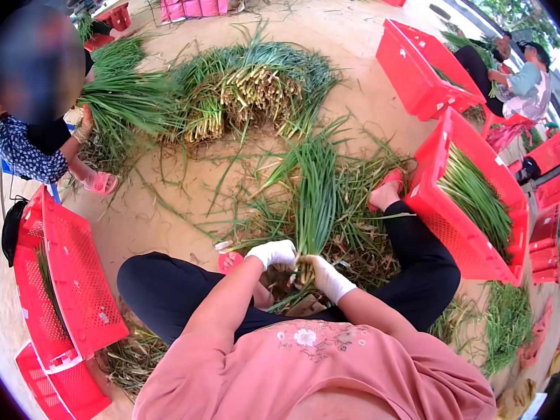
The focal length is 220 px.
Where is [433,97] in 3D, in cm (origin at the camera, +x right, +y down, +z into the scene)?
(71.7, -52.8, 71.6)

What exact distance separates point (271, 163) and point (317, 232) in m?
0.33

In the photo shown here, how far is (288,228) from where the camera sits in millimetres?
700

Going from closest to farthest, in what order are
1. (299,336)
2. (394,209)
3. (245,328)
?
(299,336) → (245,328) → (394,209)

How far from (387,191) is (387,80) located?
76.8 centimetres

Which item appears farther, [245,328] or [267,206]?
[267,206]

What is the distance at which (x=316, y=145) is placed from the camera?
30.96 inches

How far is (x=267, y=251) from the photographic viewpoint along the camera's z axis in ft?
1.51

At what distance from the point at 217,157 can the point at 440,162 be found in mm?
759

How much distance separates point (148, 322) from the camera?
1.165 feet

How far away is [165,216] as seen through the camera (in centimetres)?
70.6

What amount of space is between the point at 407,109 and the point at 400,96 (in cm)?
8.8

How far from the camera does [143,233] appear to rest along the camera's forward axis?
0.70 metres

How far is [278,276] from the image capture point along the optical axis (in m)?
0.65

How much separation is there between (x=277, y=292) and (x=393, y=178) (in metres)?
0.58

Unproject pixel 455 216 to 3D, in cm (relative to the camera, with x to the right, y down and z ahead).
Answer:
(48.9, 2.0, 45.1)

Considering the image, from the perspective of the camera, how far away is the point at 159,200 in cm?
71.6

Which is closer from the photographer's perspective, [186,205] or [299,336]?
[299,336]

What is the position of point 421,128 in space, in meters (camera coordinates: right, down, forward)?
(0.744, -0.431, 0.895)

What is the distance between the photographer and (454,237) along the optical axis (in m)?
0.53

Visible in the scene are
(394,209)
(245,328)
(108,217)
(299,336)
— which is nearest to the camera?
(299,336)

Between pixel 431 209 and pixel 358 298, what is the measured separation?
13.93 inches
